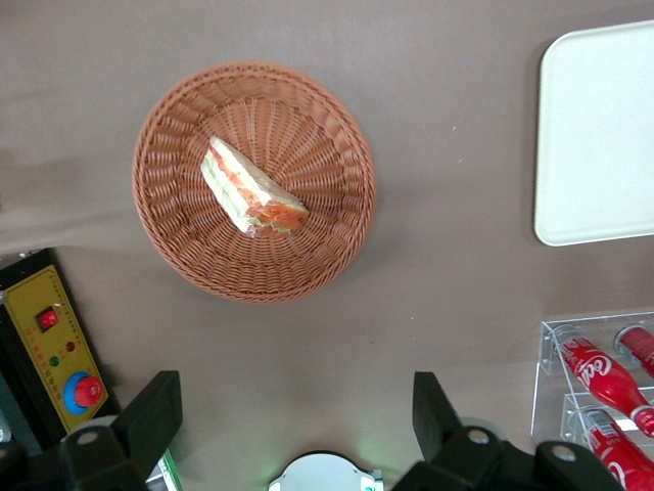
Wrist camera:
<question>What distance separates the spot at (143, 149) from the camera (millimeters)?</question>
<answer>463</answer>
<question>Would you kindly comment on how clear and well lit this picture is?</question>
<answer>The picture is mostly clear and evenly lit, with soft shadows on the surface.</answer>
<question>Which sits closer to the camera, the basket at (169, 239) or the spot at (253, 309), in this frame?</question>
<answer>basket at (169, 239)</answer>
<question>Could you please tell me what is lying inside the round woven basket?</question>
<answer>A wrapped sandwich</answer>
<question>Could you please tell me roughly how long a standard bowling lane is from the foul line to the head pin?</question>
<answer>About 18.3 metres (60 feet)</answer>
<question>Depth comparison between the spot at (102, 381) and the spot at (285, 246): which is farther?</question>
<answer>spot at (102, 381)</answer>
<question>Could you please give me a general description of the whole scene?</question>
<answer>A grey surface is seen from above, with a sandwich in a round wicker basket and a pale rectangular tray at the upper right. Red bottles sit in a clear container at the lower right, and a yellow control panel with a red button is at the left. Dark gripper parts show along the bottom edge.</answer>
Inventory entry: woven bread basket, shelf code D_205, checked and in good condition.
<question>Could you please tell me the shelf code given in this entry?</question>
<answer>D_205</answer>
